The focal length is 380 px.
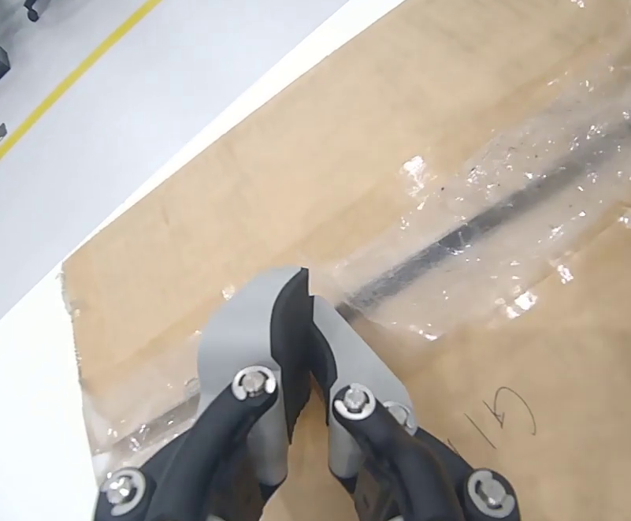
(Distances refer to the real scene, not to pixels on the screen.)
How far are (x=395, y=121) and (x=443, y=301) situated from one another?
8.3 centimetres

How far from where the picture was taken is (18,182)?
1.68 m

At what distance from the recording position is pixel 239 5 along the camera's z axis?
5.330ft

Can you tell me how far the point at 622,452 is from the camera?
0.10 meters

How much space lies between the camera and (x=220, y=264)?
0.17 meters

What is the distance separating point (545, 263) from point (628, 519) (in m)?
0.08

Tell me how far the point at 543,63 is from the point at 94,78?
212.3cm

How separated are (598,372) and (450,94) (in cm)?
12.0

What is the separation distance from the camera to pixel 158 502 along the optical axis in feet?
0.20

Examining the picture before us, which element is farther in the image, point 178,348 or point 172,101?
point 172,101

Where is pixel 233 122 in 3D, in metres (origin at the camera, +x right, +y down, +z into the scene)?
(-0.093, -0.155, 0.438)

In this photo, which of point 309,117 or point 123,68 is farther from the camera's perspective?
point 123,68

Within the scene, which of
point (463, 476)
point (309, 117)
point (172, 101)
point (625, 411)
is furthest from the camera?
point (172, 101)

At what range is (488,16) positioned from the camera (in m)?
0.17

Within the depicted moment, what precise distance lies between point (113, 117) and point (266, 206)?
176.3 cm

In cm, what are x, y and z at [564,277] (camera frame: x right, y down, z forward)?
(8.3, 0.6, 12.5)

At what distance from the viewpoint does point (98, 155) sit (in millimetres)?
1551

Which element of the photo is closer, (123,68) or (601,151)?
(601,151)

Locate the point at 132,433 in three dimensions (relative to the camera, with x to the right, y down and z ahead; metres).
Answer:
(-0.080, 0.075, 0.153)

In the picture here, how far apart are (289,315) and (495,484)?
0.06 meters

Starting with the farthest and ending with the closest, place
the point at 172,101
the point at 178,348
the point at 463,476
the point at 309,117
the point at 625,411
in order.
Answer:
the point at 172,101, the point at 309,117, the point at 178,348, the point at 625,411, the point at 463,476

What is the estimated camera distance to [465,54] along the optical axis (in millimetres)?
170

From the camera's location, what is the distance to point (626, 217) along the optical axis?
0.412 ft
